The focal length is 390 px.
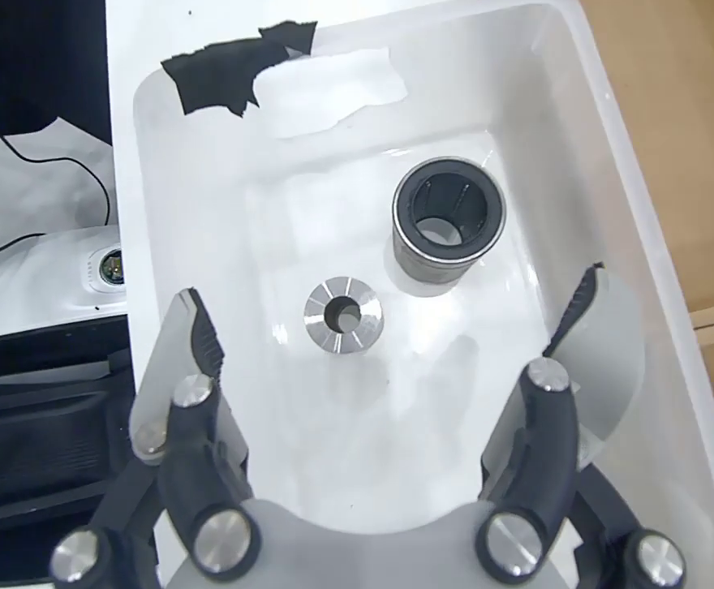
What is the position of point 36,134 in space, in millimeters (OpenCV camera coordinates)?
(-789, -392, 953)

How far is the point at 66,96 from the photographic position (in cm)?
43.7

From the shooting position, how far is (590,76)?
0.466ft

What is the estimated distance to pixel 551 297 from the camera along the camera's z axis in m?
0.219

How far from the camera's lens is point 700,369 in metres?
0.125

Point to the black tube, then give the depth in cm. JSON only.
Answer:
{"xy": [440, 259], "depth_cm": 16.8}

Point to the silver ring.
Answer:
[345, 315]

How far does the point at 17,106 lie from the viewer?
43.9cm

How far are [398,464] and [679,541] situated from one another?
13.6cm

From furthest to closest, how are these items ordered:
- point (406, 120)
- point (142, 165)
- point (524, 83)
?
point (406, 120), point (524, 83), point (142, 165)

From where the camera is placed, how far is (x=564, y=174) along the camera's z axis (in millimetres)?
177

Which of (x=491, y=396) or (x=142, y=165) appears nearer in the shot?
(x=142, y=165)

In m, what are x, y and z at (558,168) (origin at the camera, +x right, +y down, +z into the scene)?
(0.100, -0.063, 0.180)

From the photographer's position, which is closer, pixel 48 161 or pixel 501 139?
pixel 501 139

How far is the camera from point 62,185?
934mm

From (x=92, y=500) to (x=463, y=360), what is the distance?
60.2cm

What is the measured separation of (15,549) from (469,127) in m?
0.779

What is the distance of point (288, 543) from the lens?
6.0cm

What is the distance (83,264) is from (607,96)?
0.581m
